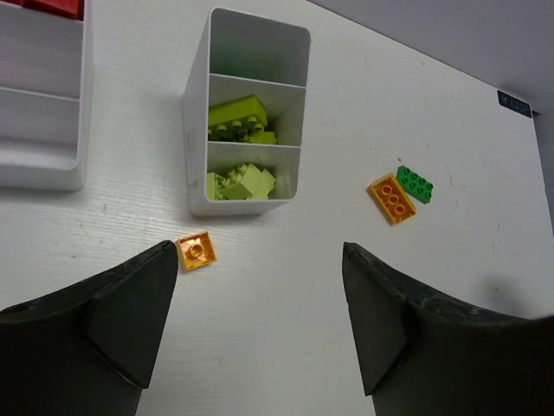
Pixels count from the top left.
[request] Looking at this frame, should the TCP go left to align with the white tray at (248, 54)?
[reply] Yep.
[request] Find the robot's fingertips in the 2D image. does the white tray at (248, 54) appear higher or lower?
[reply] Higher.
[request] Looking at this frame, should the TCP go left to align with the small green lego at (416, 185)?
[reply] Nope.
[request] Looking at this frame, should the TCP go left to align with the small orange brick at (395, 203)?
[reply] Nope.
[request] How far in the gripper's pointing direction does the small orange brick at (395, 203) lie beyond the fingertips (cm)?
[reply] 21.9 cm.
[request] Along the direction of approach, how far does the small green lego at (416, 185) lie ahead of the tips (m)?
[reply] 0.264 m.
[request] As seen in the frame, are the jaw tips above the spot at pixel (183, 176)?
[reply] Nope.
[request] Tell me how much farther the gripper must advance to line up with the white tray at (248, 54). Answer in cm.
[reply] 24.1 cm.
